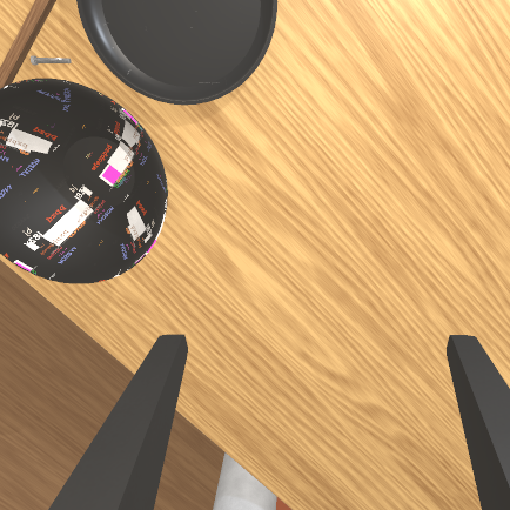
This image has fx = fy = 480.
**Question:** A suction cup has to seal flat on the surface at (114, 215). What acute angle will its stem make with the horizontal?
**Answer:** 47°

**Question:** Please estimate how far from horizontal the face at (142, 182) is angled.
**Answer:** 45°

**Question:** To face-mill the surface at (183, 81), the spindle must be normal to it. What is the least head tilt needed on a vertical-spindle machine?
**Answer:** 2°

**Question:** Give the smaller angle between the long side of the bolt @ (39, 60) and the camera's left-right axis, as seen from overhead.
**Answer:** 1°

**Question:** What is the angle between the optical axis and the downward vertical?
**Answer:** 20°

